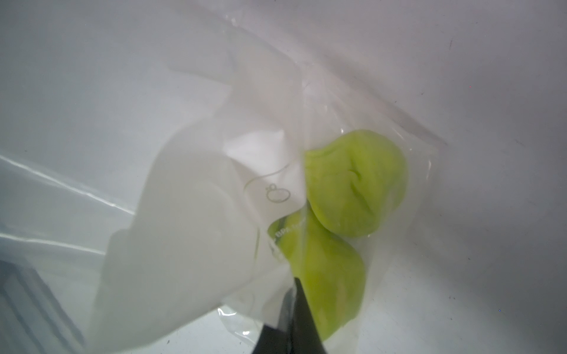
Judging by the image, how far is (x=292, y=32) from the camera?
0.21m

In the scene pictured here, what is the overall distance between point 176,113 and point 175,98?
0.054 ft

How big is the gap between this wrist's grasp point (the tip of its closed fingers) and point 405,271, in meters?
0.12

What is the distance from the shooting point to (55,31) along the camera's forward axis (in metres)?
0.28

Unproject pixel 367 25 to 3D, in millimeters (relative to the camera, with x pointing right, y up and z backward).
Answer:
(81, 137, -194)

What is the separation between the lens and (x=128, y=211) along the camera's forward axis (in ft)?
0.73

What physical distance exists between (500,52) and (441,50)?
0.04m

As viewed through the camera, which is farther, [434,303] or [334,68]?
[334,68]

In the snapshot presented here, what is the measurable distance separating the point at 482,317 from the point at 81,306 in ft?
1.28

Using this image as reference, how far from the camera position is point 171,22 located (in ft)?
0.78

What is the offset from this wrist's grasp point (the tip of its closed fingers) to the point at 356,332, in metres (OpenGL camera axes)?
(0.060, -0.073, -0.072)

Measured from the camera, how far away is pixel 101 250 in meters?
0.23

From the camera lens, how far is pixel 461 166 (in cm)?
16.6

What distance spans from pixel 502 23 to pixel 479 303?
0.725 ft

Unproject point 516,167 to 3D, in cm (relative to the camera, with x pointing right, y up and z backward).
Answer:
(18.6, 0.6, -15.8)

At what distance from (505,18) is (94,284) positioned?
0.47 metres

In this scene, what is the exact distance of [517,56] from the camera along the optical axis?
0.17 meters

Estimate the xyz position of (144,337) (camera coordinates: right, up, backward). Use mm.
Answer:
(-147, -158, -209)

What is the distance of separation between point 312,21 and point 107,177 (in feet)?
0.93

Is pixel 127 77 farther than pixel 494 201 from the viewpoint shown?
Yes

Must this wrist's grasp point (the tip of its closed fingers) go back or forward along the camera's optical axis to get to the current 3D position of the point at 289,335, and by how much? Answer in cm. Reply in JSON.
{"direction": "back", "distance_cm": 2.9}

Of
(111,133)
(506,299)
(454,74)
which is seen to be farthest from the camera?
(111,133)

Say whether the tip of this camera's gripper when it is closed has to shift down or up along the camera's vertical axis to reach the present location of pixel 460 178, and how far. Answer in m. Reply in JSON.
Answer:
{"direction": "up", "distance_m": 0.049}

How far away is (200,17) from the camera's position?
232 mm

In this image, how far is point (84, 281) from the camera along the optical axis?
0.741 ft

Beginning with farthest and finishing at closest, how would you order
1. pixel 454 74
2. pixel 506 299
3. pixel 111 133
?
pixel 111 133 > pixel 454 74 > pixel 506 299

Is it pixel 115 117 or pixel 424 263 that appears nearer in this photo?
pixel 424 263
